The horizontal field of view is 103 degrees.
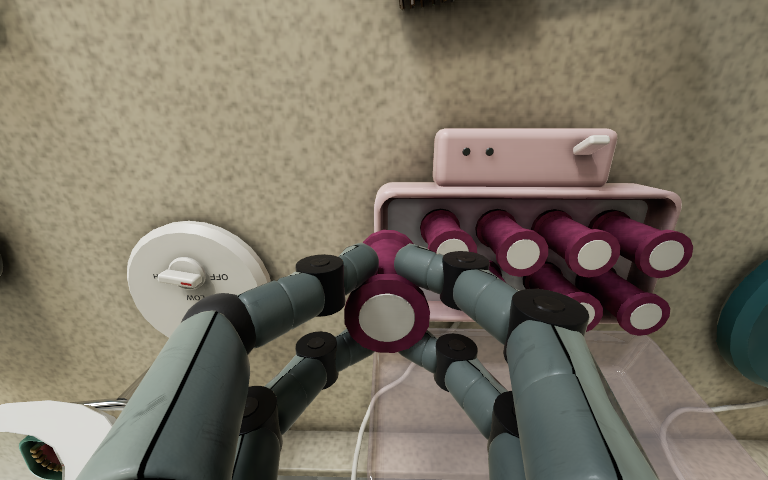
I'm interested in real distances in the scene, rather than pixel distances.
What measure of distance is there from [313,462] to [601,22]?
20.01 inches

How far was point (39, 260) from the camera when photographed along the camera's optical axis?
0.319 m

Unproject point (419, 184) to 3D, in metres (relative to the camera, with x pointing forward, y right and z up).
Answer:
(0.262, 0.030, 0.048)

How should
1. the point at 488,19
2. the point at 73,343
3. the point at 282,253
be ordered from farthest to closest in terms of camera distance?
the point at 73,343 > the point at 282,253 > the point at 488,19

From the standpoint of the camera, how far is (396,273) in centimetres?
12.7

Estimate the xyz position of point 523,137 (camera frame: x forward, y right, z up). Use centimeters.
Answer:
(23.5, 10.7, 7.9)

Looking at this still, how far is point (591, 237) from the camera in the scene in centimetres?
20.4

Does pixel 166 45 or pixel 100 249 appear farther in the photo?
pixel 100 249

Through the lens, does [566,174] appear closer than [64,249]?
Yes

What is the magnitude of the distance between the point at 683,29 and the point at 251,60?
1.126 feet

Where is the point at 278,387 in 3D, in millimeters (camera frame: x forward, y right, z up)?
(100, -34, -48)

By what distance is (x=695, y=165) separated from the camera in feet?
0.893

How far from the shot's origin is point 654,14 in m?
0.235

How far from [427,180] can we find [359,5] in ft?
0.483

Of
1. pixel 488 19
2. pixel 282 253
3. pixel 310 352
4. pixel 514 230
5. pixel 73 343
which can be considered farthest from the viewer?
pixel 73 343

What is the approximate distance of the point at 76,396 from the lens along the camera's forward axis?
0.382 m

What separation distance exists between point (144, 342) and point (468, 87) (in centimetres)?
43.5

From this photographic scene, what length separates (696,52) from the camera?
243 mm

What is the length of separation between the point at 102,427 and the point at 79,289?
0.255 meters

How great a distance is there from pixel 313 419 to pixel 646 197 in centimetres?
41.8

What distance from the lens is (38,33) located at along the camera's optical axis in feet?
0.816

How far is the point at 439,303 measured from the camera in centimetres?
29.1

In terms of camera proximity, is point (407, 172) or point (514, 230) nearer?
point (514, 230)
